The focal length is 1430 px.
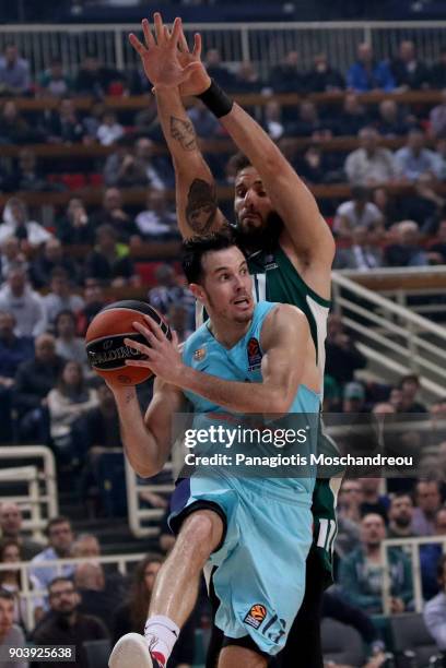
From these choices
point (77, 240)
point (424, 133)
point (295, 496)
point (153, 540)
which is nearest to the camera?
point (295, 496)

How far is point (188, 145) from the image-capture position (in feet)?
21.4

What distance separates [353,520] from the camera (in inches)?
439

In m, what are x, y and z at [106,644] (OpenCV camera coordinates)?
(-0.76, 2.03, 9.35)

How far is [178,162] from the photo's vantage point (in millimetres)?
6520

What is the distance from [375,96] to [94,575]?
1154 centimetres

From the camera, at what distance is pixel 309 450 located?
18.9ft

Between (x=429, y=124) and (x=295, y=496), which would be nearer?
(x=295, y=496)

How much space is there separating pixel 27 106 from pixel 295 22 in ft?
21.0

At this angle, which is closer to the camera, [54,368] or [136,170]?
[54,368]

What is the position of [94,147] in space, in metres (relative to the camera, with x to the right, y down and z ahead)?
(-1.60, -2.33, 17.89)

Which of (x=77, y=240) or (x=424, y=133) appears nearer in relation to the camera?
(x=77, y=240)

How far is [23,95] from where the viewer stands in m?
18.5

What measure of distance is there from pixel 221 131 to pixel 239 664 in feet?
44.6

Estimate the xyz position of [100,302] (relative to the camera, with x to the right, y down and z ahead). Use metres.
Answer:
(-1.19, -0.30, 13.89)

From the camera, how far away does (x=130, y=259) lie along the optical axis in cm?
1539

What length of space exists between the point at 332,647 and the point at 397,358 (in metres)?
6.14

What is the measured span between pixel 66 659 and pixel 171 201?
30.6 feet

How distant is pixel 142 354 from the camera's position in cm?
537

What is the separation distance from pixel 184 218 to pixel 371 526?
4.81m

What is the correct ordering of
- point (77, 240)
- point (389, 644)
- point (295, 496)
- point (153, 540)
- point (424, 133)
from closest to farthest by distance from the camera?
point (295, 496)
point (389, 644)
point (153, 540)
point (77, 240)
point (424, 133)

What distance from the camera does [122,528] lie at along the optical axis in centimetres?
1244

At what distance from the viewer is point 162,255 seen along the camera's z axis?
16297 mm
